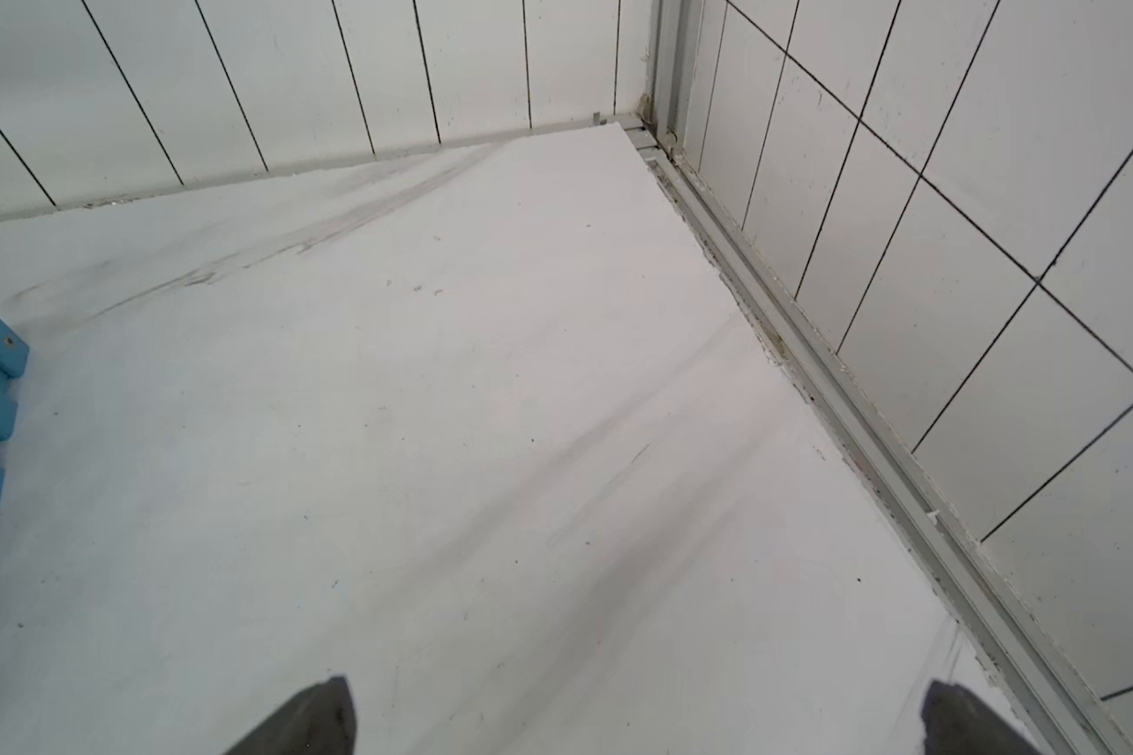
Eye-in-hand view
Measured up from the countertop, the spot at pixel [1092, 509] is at 2.1 centimetres.
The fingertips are 15.0 centimetres off the countertop.
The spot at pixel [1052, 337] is 6.7 centimetres above the countertop.
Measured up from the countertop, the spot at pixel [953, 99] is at 12.2 centimetres.
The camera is 25.6 centimetres above the countertop.
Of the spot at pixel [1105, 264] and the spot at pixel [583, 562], the spot at pixel [1105, 264] is higher.
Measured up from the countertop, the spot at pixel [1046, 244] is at 9.7 centimetres.
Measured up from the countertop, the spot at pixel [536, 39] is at 6.0 centimetres.
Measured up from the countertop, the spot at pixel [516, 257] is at 0.0 centimetres.
